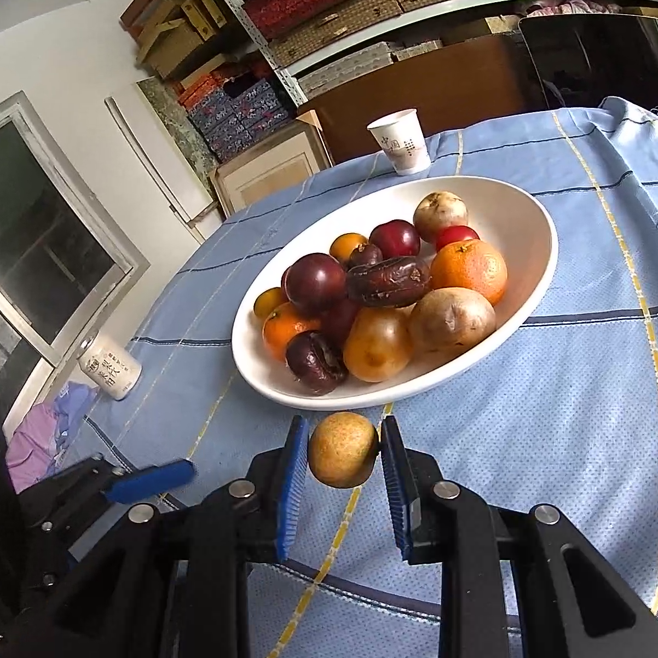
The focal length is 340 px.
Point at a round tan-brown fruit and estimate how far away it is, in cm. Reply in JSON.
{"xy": [344, 445], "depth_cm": 11.4}
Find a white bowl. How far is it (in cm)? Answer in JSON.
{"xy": [508, 218], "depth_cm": 22.6}
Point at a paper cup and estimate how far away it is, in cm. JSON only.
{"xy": [396, 132], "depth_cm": 37.6}
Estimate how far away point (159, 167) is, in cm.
126.4
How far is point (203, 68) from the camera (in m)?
1.132
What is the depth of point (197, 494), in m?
0.213
